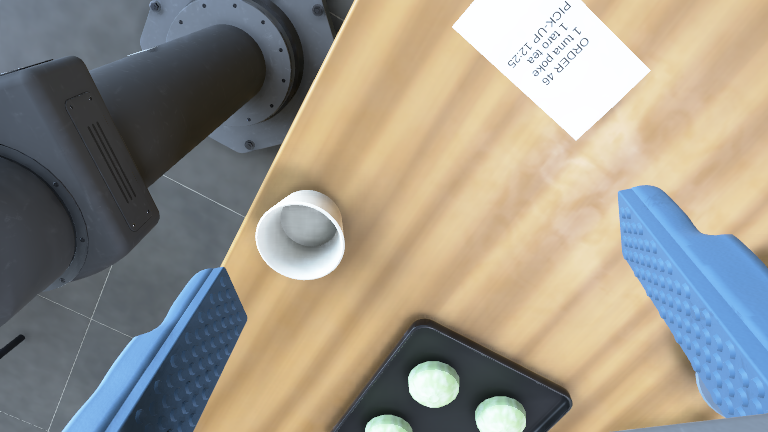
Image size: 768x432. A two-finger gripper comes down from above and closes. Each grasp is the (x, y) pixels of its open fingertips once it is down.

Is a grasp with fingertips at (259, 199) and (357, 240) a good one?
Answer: Yes

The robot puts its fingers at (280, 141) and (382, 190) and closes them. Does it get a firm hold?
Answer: No

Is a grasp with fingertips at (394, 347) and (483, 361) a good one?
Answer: No

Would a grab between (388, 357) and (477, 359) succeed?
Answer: No

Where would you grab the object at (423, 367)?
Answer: [[397, 374], [468, 375]]

